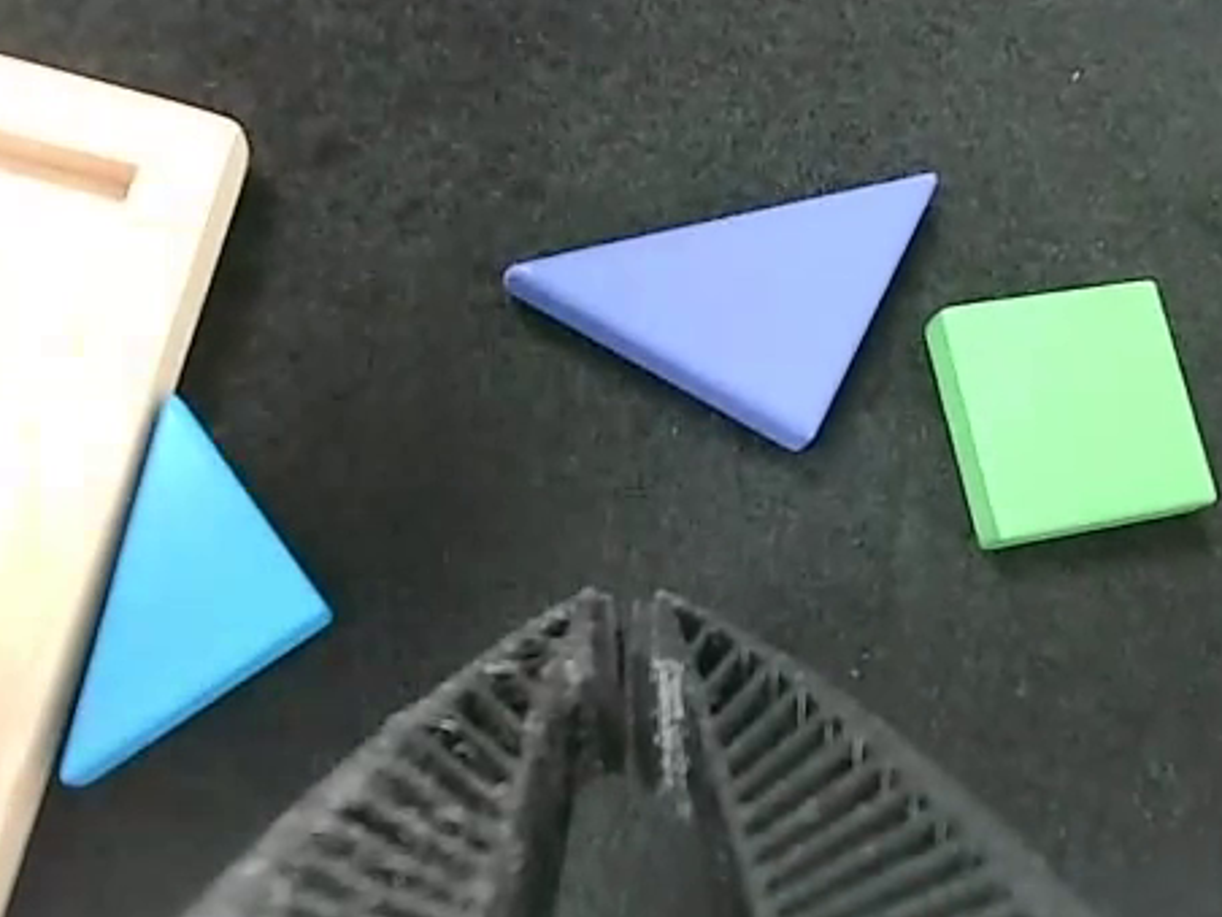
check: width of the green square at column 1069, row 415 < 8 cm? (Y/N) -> Y
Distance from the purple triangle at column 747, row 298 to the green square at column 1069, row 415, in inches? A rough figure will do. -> 2 in
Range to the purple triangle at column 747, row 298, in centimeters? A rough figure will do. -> 17 cm
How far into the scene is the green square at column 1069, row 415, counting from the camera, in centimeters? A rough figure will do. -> 18 cm
